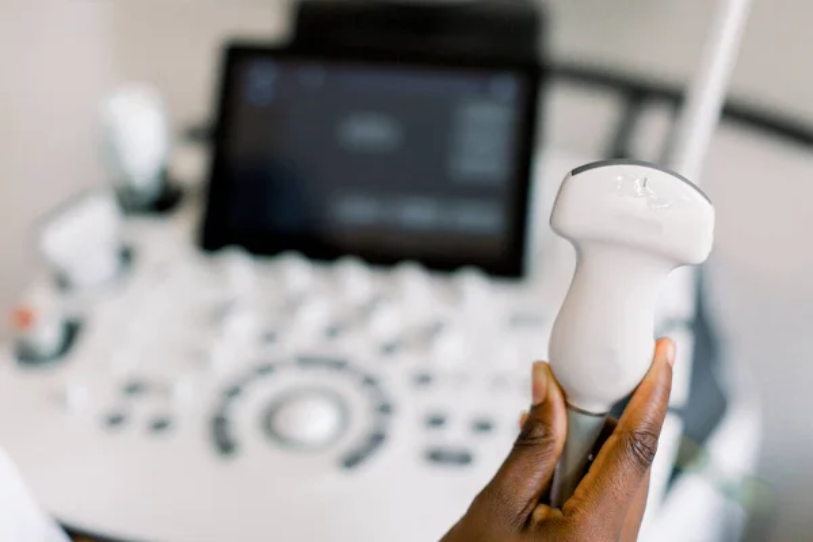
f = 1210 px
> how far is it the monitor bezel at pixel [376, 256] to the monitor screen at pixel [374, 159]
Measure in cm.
8.1
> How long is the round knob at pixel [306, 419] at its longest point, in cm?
5.6
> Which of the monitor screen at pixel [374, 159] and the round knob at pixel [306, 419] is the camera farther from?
monitor screen
